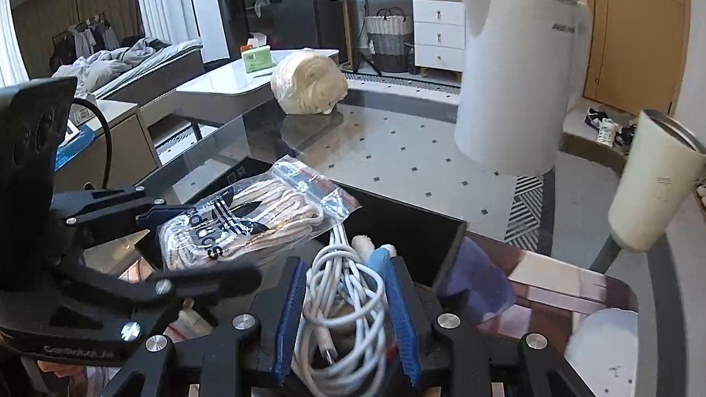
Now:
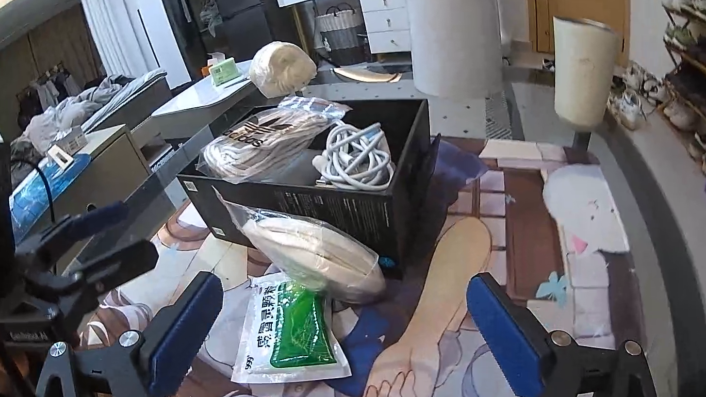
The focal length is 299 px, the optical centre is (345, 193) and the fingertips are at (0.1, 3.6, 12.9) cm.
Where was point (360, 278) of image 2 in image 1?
out of view
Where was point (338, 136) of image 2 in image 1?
[328, 265]
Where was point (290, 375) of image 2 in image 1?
out of view
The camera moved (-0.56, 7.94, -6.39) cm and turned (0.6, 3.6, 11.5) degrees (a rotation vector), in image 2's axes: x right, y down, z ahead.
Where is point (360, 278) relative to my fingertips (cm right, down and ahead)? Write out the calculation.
Same point in image 1: out of view, so can't triangulate
Depth by eye ~ 15.2 cm
Right of the camera ~ 0.8 cm
Down from the camera ~ 4.5 cm
From the fingertips = (right, down, depth) - fingertips = (0.8, 4.5, 15.2) - (0.1, 3.6, 12.9) = (0.7, 0.9, 2.3) cm
Between the fingers? no
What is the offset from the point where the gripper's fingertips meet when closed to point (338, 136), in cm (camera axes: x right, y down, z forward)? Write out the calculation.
Same point in image 1: (328, 265)
Lens distortion: small
Corrected for the turn = (328, 265) rotated by (-0.6, -3.6, -11.5) degrees = (324, 272)
Disparity in y = 272 - 136 = 136 px
Pixels from centre = 272 - 193 = 79 px
Depth = (focal length * move down - pixels from centre * move ahead) / disparity = (299 * 7.94 - 79 * (-6.39)) / 136 = (2374.06 - (-504.81)) / 136 = 2878.87 / 136 = 21.2 cm
Right of the camera = (x - centre x) * depth / focal length = (338 - 345) * 21.2 / 299 = -0.5 cm
Down from the camera = (y - centre y) * depth / focal length = (136 - 193) * 21.2 / 299 = -4.0 cm
From the fingertips = (right, down, depth) - fingertips = (-0.5, -4.0, 21.2) - (0.1, 3.6, 12.9) = (-0.6, -7.6, 8.3) cm
Between the fingers? no
